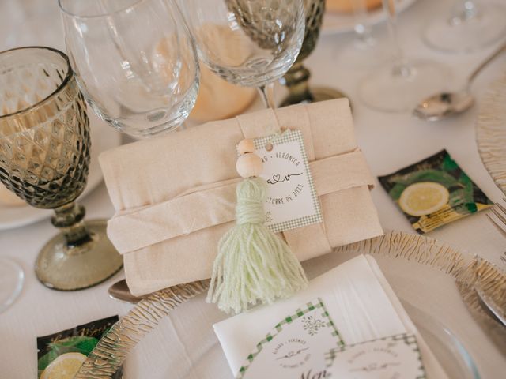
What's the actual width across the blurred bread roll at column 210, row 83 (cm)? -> 8.3 cm
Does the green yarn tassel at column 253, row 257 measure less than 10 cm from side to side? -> yes
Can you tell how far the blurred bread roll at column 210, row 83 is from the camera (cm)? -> 87.9 cm
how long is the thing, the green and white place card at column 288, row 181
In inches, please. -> 2.9 in
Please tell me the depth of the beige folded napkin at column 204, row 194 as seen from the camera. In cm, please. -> 71.0 cm
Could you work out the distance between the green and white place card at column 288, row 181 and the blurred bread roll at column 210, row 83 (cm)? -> 20.6 cm
